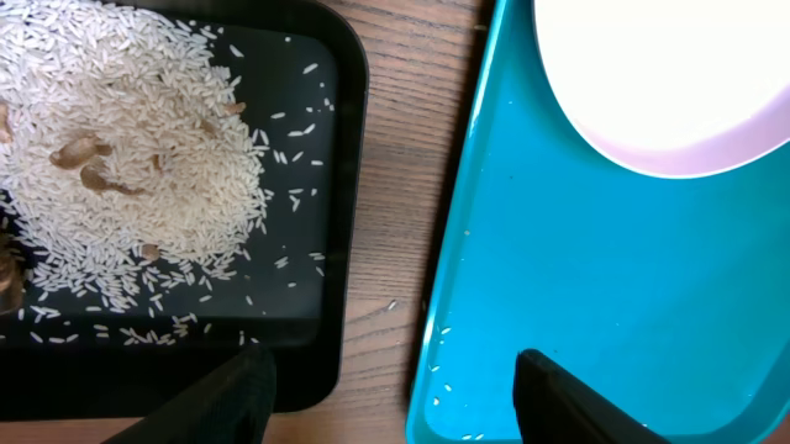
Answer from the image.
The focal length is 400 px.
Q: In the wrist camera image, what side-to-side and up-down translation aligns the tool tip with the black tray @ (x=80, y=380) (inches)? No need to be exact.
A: Move 6 in left and 3 in down.
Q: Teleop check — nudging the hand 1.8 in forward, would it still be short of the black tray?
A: yes
